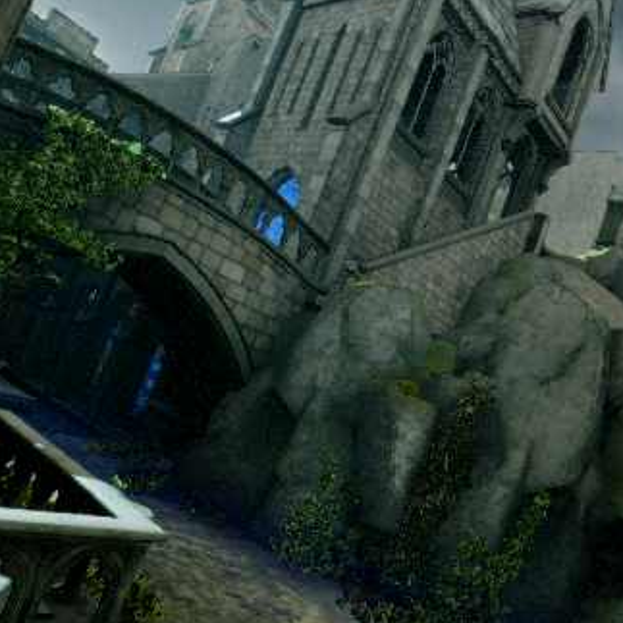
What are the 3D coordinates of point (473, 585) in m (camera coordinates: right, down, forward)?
(3.53, 5.93, 12.64)

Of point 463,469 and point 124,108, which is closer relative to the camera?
point 124,108

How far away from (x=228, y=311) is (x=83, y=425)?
30.1ft

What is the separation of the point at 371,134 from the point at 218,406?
1043cm

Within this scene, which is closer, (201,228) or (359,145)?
(201,228)

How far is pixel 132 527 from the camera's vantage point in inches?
195

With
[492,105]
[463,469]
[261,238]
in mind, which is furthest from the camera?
[492,105]

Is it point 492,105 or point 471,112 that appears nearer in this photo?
point 492,105

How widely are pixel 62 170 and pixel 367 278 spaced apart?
9.13 m

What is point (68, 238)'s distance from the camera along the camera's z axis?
38.8 ft

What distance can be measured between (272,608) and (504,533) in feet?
18.2

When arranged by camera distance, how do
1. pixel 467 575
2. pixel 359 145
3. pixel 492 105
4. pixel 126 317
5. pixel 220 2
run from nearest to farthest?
pixel 467 575, pixel 359 145, pixel 126 317, pixel 492 105, pixel 220 2

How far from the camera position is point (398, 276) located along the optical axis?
1931 centimetres

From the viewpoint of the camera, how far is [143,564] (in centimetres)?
986

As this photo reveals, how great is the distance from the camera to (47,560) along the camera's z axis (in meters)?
4.58

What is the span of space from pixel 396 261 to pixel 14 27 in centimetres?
1277

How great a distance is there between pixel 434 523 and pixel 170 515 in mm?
5909

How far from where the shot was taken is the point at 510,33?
2616cm

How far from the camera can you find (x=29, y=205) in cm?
1152

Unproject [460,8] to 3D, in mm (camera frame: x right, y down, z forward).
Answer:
(5483, -10861, 22447)

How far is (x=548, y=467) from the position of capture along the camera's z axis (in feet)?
43.1

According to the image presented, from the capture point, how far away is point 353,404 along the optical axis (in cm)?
1440

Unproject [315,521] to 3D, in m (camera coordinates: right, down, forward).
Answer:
(0.15, 4.69, 13.55)
